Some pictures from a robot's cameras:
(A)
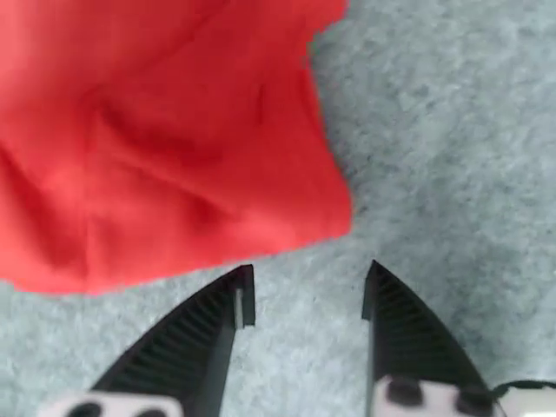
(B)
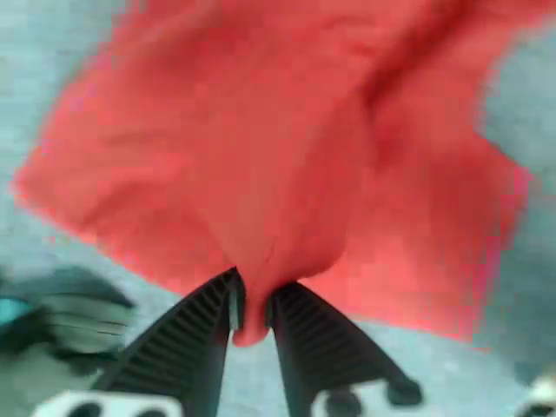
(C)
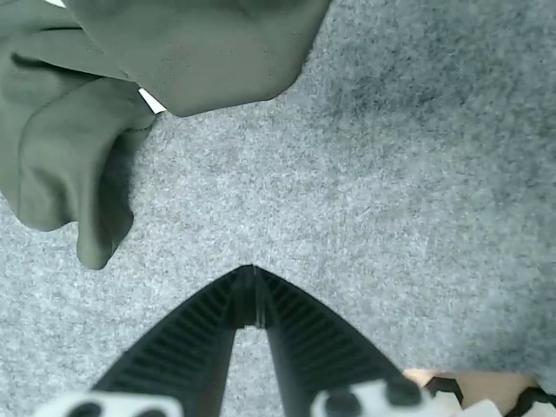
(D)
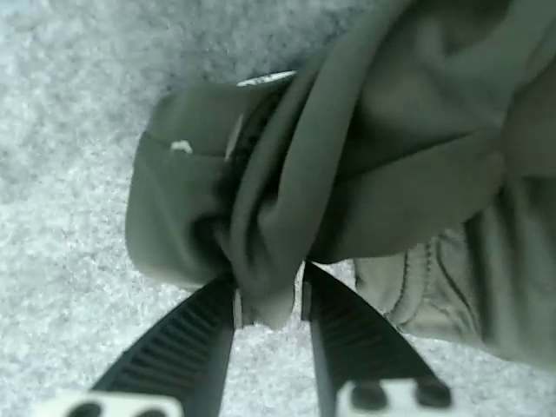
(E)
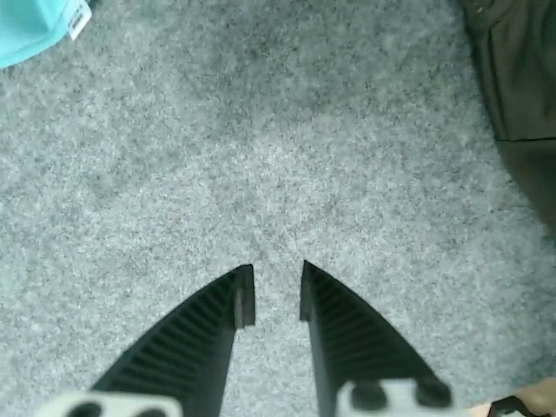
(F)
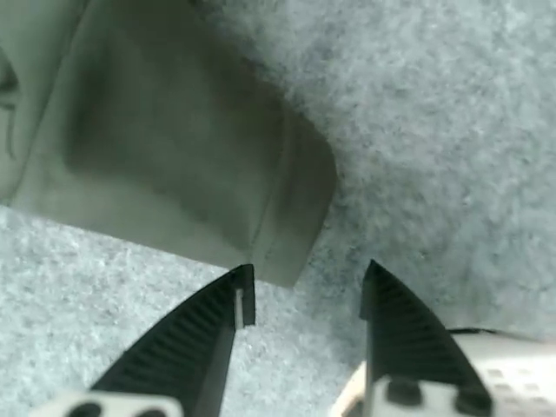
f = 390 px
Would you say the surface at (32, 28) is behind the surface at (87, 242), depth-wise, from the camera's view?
No.
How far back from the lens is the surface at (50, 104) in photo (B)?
22 cm.
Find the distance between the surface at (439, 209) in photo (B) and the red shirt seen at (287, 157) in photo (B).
8 cm.
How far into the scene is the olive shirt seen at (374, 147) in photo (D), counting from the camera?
11 cm.
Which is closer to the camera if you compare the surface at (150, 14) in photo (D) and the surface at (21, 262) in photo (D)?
The surface at (150, 14) in photo (D).
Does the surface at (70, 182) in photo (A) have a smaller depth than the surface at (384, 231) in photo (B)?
Yes.
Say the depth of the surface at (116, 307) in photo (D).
15 cm.
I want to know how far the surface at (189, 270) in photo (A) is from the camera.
16 cm.
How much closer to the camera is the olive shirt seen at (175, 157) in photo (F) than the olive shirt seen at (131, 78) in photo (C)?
4 cm.
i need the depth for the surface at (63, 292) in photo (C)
24 cm.
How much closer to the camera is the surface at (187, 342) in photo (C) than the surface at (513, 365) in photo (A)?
8 cm.
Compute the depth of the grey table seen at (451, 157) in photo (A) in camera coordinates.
15 cm.
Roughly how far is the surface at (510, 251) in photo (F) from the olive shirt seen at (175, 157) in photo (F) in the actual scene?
12 cm.
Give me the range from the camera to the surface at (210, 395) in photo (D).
9 cm.
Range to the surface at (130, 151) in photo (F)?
13 cm.
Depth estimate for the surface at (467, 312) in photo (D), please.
13 cm.
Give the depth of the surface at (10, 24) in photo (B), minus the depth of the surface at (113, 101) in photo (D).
9 cm.
